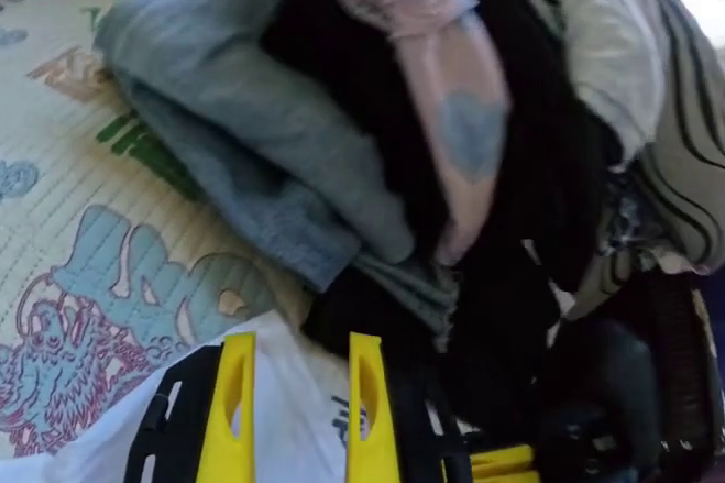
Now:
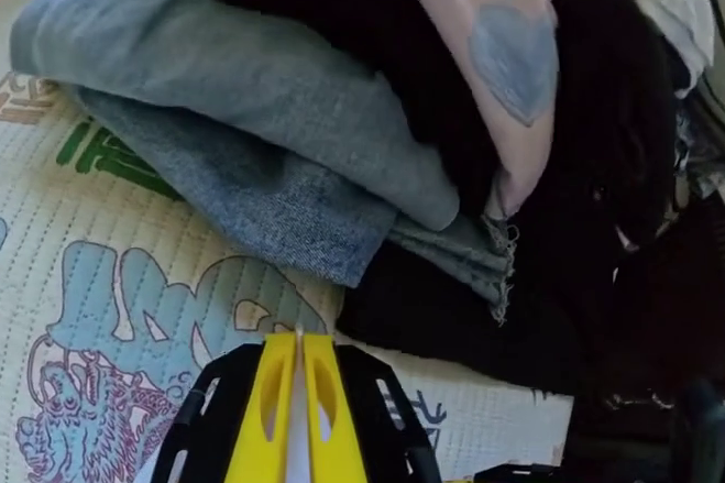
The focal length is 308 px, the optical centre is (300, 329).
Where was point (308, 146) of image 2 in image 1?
[306, 174]
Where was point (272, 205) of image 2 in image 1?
[272, 209]
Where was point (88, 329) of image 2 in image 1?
[89, 279]
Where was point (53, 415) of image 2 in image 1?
[33, 349]
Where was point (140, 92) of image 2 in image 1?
[193, 101]
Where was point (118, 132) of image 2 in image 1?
[159, 129]
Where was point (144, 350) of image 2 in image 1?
[135, 309]
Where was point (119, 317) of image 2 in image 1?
[119, 276]
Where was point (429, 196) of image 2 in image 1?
[391, 232]
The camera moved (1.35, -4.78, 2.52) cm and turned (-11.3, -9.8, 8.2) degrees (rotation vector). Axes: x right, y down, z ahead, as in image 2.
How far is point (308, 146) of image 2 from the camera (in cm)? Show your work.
In image 1: (306, 174)
Lens distortion: too large to triangulate
Estimated depth ≈ 13.8 cm
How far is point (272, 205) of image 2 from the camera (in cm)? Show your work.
In image 1: (272, 209)
Lens distortion: small
Corrected for the turn = (272, 209) rotated by (11.3, 9.8, -8.2) degrees = (301, 135)
Disparity in y = 135 − 205 = -70 px
Pixels from centre = 135 − 329 = -194 px
Depth = (focal length × move down − pixels from centre × move ahead) ÷ disparity = (308 × (-4.78) − (-194) × 2.52) ÷ (-70) = (-1472.24 − (-488.88)) ÷ (-70) = -983.36 ÷ (-70) = 14.0 cm
